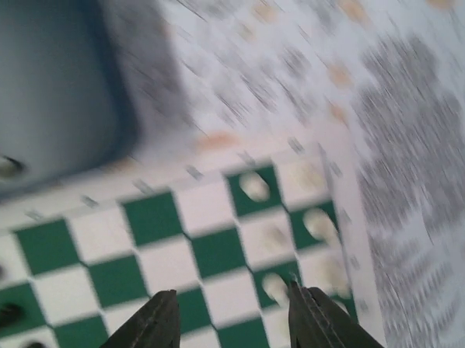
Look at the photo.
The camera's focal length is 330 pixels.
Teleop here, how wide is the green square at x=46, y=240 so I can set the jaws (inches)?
1.3 inches

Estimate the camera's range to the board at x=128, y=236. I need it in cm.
23.3 centimetres

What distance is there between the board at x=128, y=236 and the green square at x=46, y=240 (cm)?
5.5 centimetres

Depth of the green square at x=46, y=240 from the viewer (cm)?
22.6 centimetres

